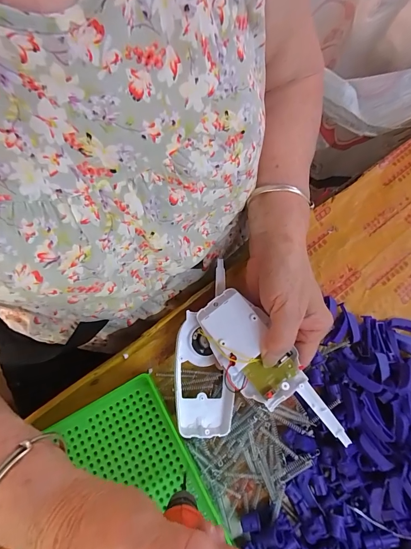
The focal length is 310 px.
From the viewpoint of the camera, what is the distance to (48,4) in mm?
144

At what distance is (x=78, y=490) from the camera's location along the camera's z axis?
0.179m

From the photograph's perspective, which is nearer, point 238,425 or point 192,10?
point 192,10

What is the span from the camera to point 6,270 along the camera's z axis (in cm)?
19.3

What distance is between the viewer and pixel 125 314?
29.3 cm

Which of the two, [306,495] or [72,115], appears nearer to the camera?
[72,115]

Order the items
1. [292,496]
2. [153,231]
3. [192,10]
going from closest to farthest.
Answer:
[192,10], [153,231], [292,496]

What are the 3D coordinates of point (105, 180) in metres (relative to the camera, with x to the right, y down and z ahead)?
(-0.062, -0.058, 0.193)

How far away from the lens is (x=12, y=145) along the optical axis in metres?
0.155

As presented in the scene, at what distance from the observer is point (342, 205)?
370 mm

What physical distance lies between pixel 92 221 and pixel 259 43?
18.1 centimetres

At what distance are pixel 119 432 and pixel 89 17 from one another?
12.18 inches

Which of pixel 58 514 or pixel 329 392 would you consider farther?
pixel 329 392

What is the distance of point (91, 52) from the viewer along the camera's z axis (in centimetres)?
15.0

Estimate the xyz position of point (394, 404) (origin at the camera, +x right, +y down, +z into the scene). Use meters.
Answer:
(0.173, 0.119, 0.284)

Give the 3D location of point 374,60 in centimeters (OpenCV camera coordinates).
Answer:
(31.3, -39.5, 56.2)

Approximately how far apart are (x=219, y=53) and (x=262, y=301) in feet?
0.615

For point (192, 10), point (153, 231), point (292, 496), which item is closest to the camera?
point (192, 10)

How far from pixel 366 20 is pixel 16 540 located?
0.794 meters

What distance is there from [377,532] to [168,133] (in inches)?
14.70

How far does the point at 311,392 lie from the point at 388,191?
267 millimetres

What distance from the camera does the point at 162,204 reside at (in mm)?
233

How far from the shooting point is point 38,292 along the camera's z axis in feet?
0.690
